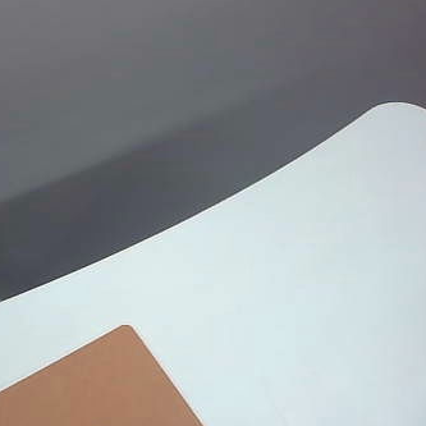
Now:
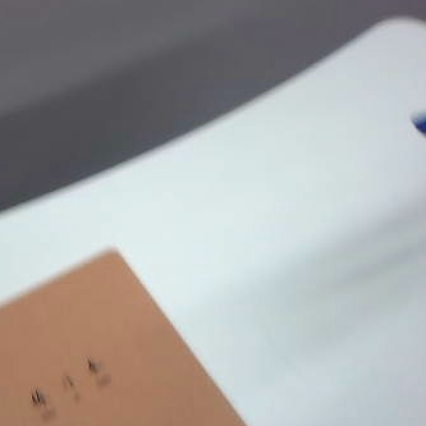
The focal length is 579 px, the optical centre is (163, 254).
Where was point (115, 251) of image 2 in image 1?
[130, 329]
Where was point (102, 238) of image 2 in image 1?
[117, 316]
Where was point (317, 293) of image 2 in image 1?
[323, 367]
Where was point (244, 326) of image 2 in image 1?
[253, 400]
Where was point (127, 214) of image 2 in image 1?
[140, 291]
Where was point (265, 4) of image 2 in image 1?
[270, 87]
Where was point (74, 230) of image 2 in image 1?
[91, 307]
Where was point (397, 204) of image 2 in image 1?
[398, 279]
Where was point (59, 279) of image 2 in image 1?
[76, 354]
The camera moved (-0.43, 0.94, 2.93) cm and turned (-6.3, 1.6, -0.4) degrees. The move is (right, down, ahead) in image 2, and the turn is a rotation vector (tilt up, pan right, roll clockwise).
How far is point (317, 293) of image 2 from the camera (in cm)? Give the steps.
Same point in image 1: (323, 367)
Lens distortion: small
Without the rotation = (323, 367) rotated by (6.3, -1.6, 0.4) degrees = (303, 302)
Shift in x = 303 - 317 = -14 px
Pixels from centre = 303 - 163 = 140 px
Depth = (focal length × move right - pixels from centre × move ahead) / shift = (579 × (-0.43) - 140 × 2.93) / (-14) = (-248.97 - 410.2) / (-14) = -659.17 / (-14) = 47.1 cm
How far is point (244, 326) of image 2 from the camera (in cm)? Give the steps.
Same point in image 1: (253, 400)
Lens distortion: small
Without the rotation = (253, 400) rotated by (6.3, -1.6, 0.4) degrees = (234, 334)
Shift in x = 234 - 244 = -10 px
Pixels from centre = 234 - 163 = 71 px
Depth = (focal length × move right - pixels from centre × move ahead) / shift = (579 × (-0.43) - 71 × 2.93) / (-10) = (-248.97 - 208.03) / (-10) = -457 / (-10) = 45.7 cm
